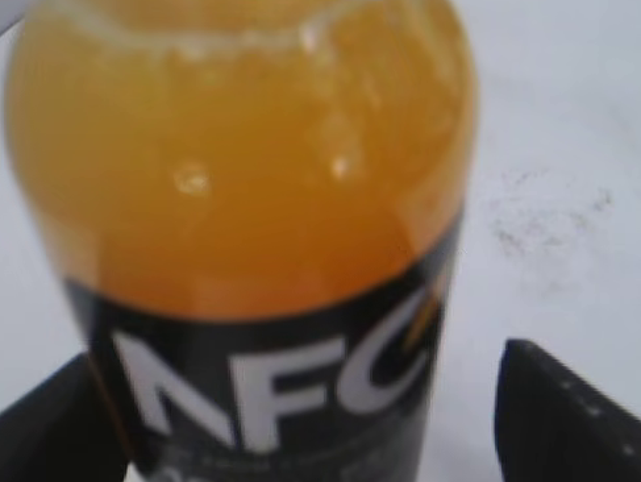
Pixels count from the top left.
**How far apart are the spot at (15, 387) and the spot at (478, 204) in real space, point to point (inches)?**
6.6 in

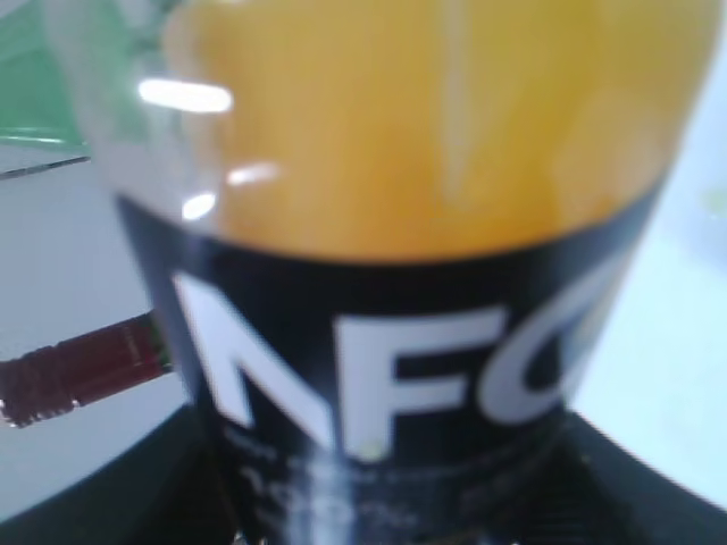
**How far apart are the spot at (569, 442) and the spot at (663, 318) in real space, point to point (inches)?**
6.1 in

